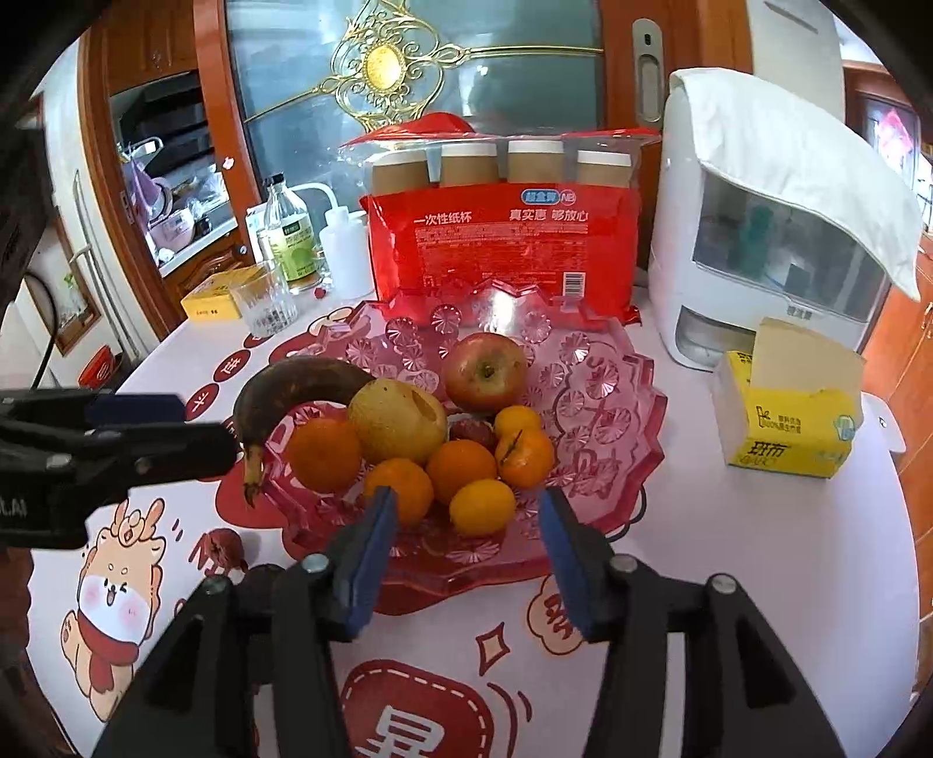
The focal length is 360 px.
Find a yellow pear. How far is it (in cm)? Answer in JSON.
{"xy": [399, 420], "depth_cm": 21.1}
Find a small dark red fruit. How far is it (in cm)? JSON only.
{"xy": [224, 548], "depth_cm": 19.7}
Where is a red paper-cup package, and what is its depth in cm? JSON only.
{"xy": [501, 245], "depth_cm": 31.3}
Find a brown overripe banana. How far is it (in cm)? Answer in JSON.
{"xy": [291, 391], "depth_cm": 21.6}
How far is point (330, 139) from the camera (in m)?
0.42
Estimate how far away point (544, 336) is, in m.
0.30
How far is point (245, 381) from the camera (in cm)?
36.6
